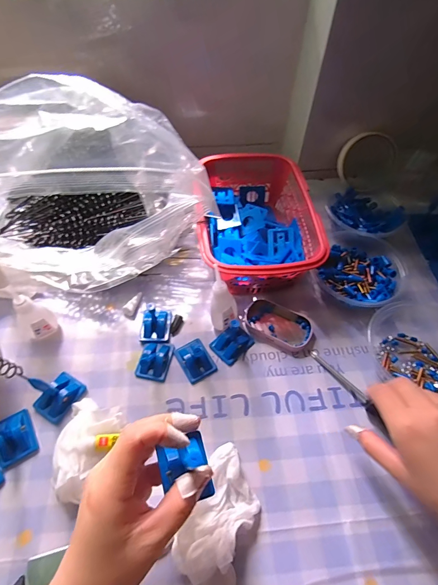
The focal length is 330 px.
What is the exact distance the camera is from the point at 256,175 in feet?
1.619

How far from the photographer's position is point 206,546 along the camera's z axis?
0.834 ft

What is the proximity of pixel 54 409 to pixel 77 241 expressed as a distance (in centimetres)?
17.9

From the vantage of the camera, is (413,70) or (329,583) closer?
(329,583)

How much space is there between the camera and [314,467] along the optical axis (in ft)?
1.023

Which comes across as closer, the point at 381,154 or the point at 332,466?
the point at 332,466

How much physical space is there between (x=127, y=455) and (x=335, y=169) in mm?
522

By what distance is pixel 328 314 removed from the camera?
411 millimetres

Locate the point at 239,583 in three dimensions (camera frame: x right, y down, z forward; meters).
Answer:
(0.017, 0.233, 0.262)

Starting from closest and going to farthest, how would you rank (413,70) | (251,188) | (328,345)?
1. (328,345)
2. (251,188)
3. (413,70)

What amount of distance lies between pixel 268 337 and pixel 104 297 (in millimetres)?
214

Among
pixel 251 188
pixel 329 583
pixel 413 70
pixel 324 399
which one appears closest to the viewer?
pixel 329 583

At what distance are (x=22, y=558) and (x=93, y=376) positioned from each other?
0.157 meters

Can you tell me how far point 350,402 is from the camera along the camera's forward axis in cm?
34.8

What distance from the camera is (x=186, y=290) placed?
1.413 ft

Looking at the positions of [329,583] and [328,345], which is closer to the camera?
[329,583]

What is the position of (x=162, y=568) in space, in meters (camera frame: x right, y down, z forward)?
(-0.045, 0.223, 0.264)

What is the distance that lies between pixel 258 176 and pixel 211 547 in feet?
1.474

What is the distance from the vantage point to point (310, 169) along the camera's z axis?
21.37 inches

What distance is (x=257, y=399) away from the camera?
0.349 m

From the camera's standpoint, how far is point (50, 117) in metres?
0.270

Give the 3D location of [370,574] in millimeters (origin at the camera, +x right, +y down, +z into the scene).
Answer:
(124, 231, 267)

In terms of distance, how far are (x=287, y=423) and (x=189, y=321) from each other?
160 millimetres
